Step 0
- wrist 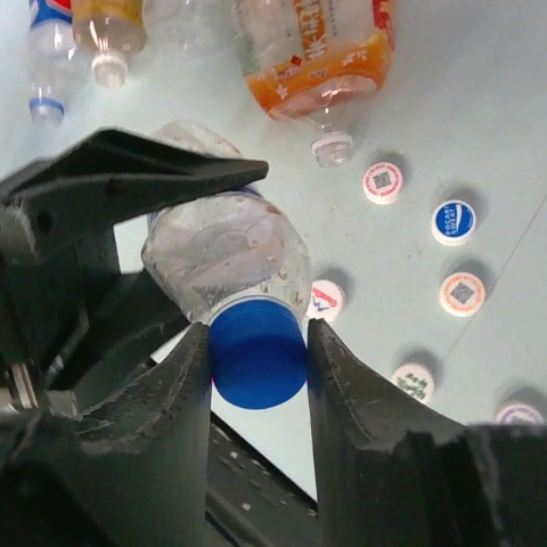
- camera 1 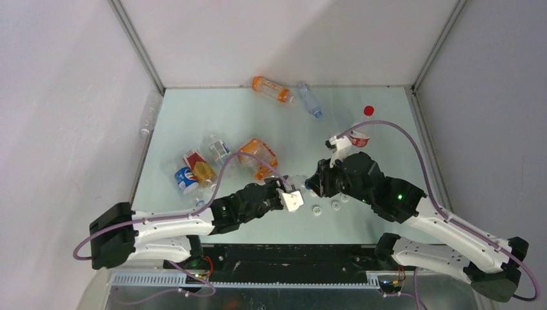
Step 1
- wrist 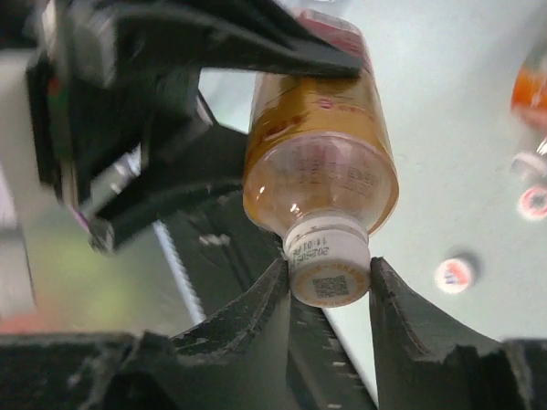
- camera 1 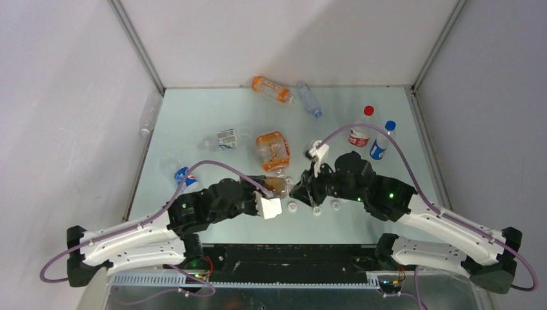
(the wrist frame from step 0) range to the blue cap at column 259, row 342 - 13 centimetres
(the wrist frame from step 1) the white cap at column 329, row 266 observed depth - 13 centimetres
